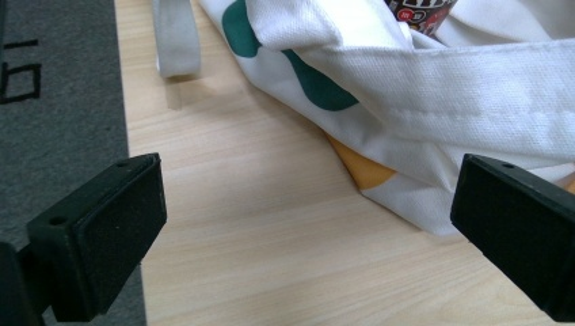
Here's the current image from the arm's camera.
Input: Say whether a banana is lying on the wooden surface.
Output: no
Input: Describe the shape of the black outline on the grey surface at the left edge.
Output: roughly square
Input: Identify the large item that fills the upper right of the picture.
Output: It is a white fabric bag with green and orange patches.
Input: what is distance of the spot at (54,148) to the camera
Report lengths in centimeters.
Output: 83.3
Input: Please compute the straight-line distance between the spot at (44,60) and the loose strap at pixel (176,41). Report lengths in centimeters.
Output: 106.4
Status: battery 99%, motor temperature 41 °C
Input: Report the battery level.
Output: 99%
